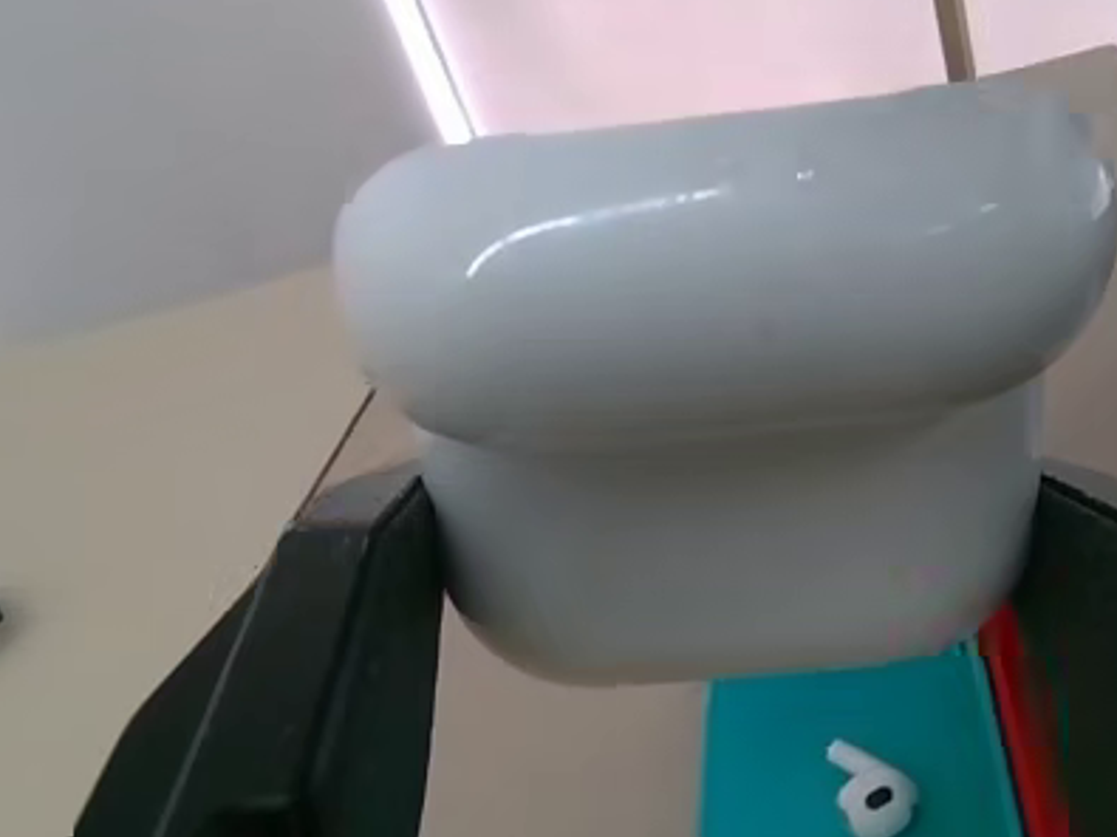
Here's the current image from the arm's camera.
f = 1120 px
Q1. To pick up the glossy case, how wide is it across (cm)?
A1. 4.3

